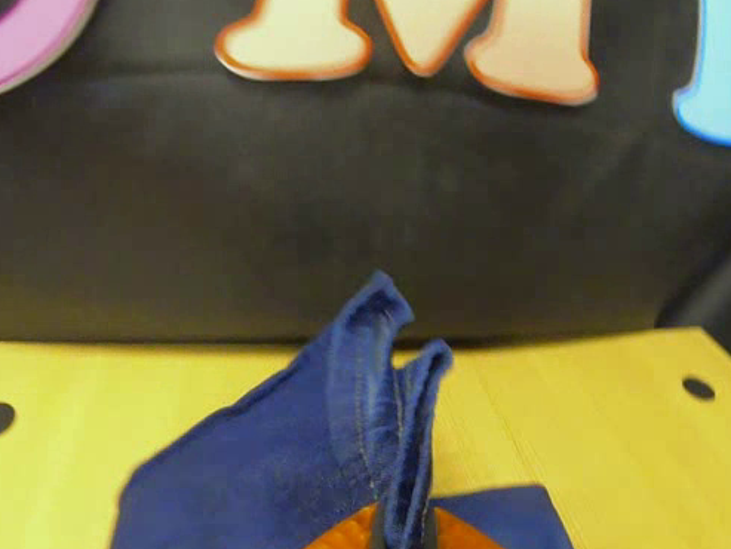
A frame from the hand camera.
What is the depth value of point (48, 162)? I need it in cm. It's about 32.9 centimetres away.
Hey, which is nearer the camera, point (322, 125) or point (455, 411)? Closer: point (322, 125)
How far from the camera would you say point (407, 67) is? I need it in cm. Around 33.5 centimetres.
How far does the camera sit from point (659, 100)? I need it in cm. Point (659, 100) sits about 35.5 centimetres away.
Tell me the distance from the viewpoint to point (273, 71). I need it in cm. Around 32.3 centimetres.
Distance from point (48, 162) to point (455, 411)? I need it in cm. 46.3 centimetres
How much distance lies between point (273, 71) and point (322, 125), point to point? I need it in cm. Approximately 6.3 centimetres.
